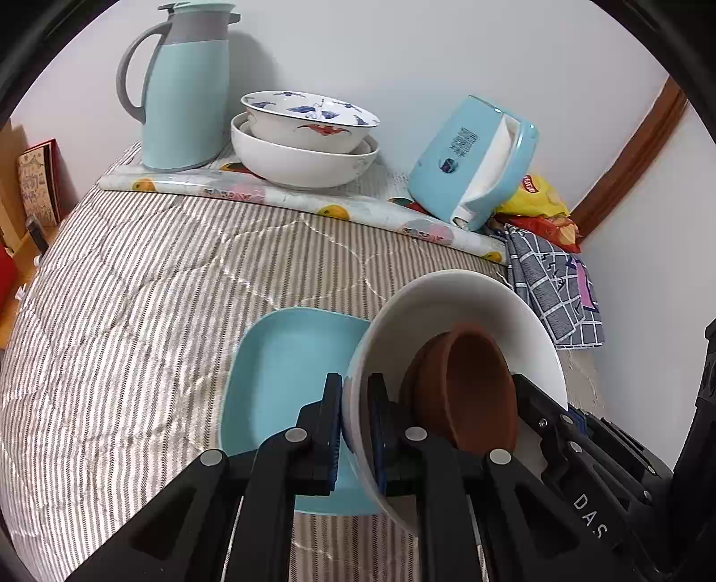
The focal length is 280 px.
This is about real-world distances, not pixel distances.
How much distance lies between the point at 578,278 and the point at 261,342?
1.738 feet

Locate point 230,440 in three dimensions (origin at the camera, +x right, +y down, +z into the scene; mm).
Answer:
(-74, 77, 141)

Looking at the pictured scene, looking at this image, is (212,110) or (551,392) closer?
(551,392)

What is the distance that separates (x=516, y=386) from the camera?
12.8cm

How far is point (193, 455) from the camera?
154mm

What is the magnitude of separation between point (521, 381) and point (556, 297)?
0.881 feet

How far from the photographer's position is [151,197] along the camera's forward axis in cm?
24.8

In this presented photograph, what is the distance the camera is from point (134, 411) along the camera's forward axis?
0.15 metres

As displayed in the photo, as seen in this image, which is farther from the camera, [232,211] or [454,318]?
[232,211]

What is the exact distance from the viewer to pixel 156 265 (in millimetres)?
214

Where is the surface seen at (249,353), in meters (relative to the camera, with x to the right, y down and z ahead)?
(-0.072, 0.029, 0.181)

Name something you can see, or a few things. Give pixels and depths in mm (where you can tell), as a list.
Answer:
- brown bowl (466,394): 128 mm
- fruit-print mat (269,197): 281 mm
- pale blue square plate (278,381): 193 mm
- striped bed cover (134,291): 196 mm
- painted bowl (309,117)
- larger white bowl (304,166): 256 mm

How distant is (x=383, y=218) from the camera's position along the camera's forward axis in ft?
1.04

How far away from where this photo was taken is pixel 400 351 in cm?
12.5

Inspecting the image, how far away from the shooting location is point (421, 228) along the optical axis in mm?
333

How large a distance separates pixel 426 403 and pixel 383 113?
1.476 feet

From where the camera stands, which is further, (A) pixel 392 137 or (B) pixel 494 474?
(A) pixel 392 137

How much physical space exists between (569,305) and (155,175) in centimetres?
65.7
